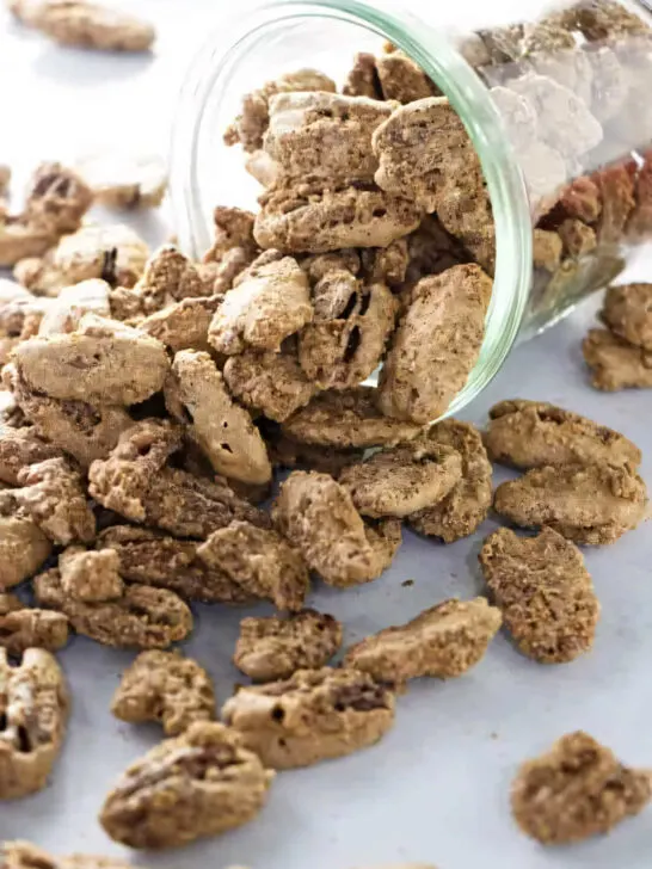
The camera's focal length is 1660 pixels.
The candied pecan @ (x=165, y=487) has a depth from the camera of 347 millimeters.
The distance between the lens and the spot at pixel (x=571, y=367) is 419 millimeters.
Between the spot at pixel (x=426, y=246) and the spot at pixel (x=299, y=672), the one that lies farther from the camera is the spot at pixel (x=426, y=246).
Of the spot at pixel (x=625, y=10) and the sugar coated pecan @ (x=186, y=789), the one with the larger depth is the spot at pixel (x=625, y=10).
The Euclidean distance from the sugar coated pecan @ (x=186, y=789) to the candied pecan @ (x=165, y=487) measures 74 millimeters.
